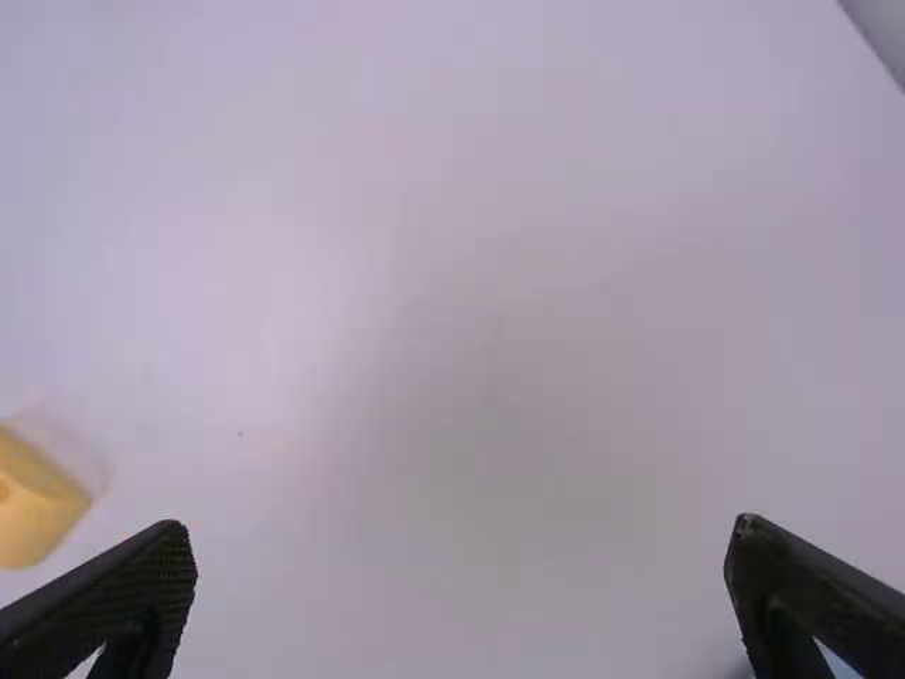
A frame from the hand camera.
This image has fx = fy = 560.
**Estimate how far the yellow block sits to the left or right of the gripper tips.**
Left: 15.7 centimetres

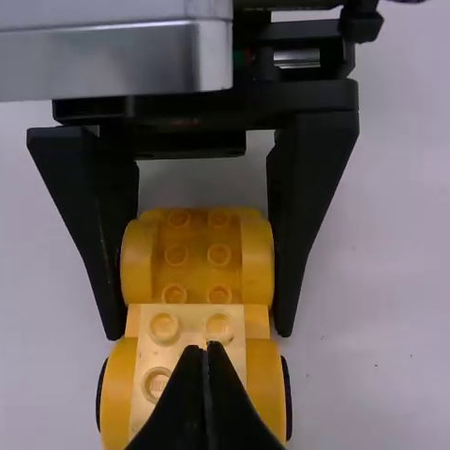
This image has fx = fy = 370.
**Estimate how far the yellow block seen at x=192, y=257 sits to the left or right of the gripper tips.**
Left: 0.4 centimetres

